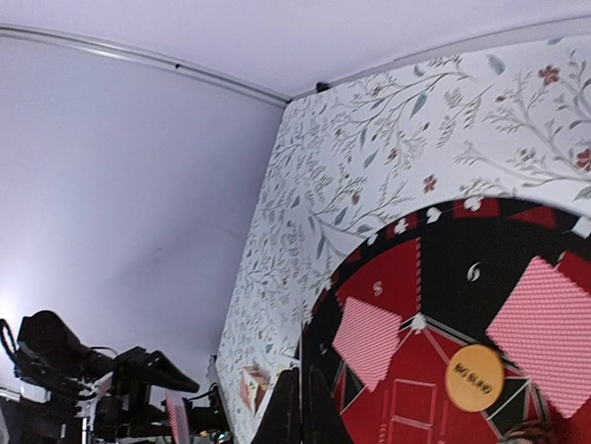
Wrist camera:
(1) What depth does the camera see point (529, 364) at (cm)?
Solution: Roughly 14.6cm.
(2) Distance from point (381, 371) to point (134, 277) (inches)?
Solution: 26.5in or so.
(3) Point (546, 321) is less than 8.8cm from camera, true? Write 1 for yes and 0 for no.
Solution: 0
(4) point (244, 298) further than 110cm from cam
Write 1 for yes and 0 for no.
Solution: 0
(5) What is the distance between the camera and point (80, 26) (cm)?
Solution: 45.7cm, roughly.
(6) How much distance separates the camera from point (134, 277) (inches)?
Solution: Its depth is about 28.4in.
